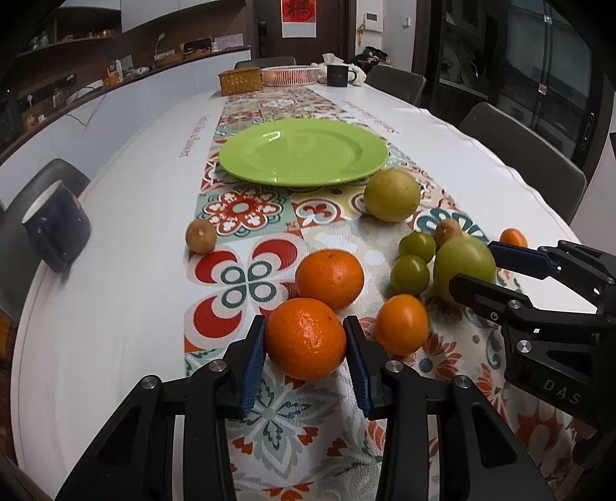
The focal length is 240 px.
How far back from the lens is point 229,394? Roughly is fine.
about 7 cm

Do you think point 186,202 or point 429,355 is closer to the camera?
point 429,355

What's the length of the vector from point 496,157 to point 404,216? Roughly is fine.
about 42 cm

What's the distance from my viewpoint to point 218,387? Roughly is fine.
about 7 cm

